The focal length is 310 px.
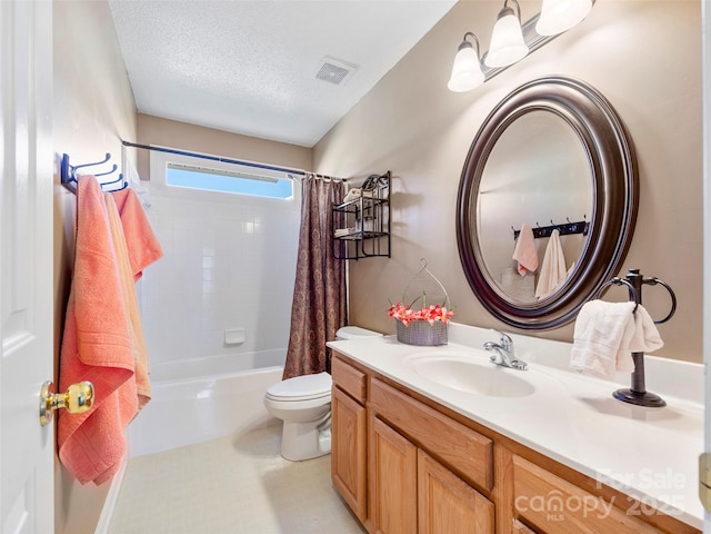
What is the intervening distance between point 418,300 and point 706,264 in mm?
1522

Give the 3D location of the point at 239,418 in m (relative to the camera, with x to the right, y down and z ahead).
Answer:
(-0.87, 1.14, 2.29)

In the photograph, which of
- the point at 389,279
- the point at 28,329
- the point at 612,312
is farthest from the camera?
the point at 389,279

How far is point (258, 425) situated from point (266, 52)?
8.71ft

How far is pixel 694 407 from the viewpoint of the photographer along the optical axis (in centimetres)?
81

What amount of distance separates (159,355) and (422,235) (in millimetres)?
2564

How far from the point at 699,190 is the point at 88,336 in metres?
1.77

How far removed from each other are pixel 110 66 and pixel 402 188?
5.91 feet

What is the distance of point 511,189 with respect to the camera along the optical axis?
1.36m

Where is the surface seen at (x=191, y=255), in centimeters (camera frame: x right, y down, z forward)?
(-158, -11, 295)

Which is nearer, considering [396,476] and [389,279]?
[396,476]

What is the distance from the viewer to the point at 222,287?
3.07m

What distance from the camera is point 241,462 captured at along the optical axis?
1.94 m

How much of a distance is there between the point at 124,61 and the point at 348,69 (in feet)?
5.07

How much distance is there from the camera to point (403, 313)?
1610mm

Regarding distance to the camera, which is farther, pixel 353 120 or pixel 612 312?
pixel 353 120

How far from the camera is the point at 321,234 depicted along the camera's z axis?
8.54 ft

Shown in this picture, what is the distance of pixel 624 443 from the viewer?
65 cm

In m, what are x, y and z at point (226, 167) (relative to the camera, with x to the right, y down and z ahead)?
(-1.31, -1.00, 3.09)

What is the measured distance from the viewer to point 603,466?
0.58 metres

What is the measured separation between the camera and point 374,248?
7.62ft

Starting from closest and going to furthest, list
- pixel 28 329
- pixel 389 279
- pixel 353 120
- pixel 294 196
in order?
pixel 28 329 < pixel 389 279 < pixel 353 120 < pixel 294 196

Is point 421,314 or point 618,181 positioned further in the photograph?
point 421,314
